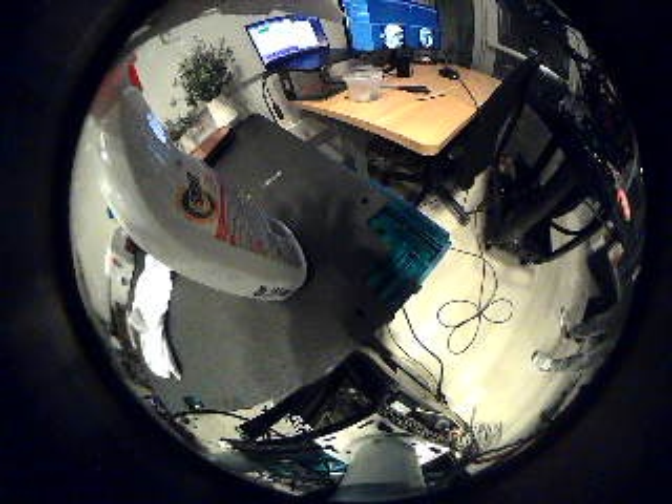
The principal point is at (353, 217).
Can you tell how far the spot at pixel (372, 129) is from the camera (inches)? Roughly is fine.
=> Somewhere near 13 in.
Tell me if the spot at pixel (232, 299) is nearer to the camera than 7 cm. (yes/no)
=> no
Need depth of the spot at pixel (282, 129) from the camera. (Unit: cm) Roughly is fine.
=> Estimated at 38 cm.
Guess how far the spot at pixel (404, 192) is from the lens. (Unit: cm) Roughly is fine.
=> That's 118 cm.
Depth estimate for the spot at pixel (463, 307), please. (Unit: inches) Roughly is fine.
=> 28 in.
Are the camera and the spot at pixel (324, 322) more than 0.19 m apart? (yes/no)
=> no
